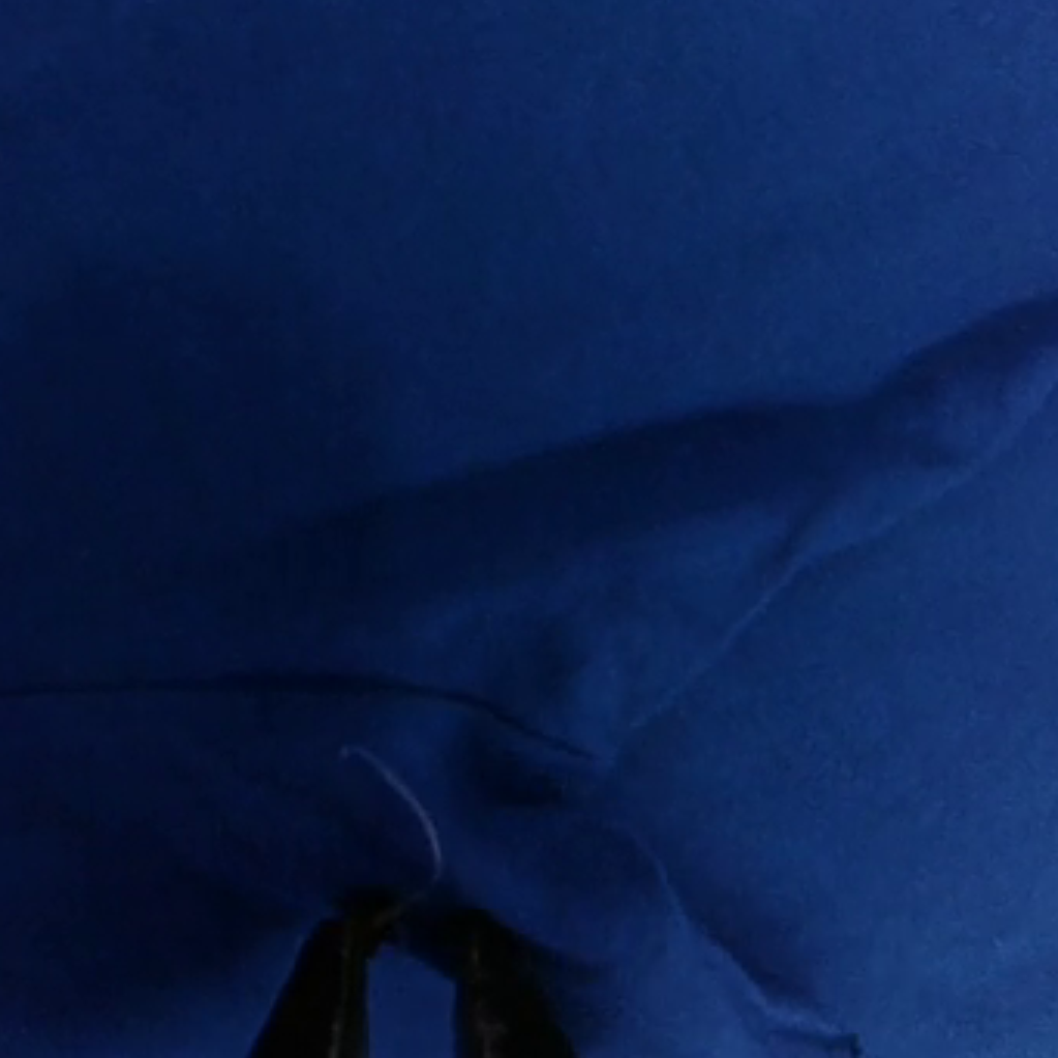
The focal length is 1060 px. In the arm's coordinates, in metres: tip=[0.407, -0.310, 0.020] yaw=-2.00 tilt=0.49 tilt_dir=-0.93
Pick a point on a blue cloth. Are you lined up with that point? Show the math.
Blue cloth: pixel (650, 268)
Going straight down, the gripper lands at: (393, 923)
Gap right in the image ≈ 0.029 m
Gap up in the image ≈ 0.068 m
Image right, in the arm's axes = (cos(yaw), sin(yaw)) = (cos(-2.00), sin(-2.00)) = (-0.416, -0.909)
Image up, in the arm's axes = (-sin(yaw), cos(yaw)) = (0.909, -0.416)
Move = gap right × image right + gap up × image up = 0.029 × (-0.416, -0.909) + 0.068 × (0.909, -0.416) = (0.050, -0.055) m
New position = tip + move = (0.407, -0.310) + (0.050, -0.055) = (0.457, -0.365) m
Length of the move = √(0.050² + (-0.055)²) = 0.074 m
Lined up (within 0.02 m)? 0.074 ≥ 0.02, so no
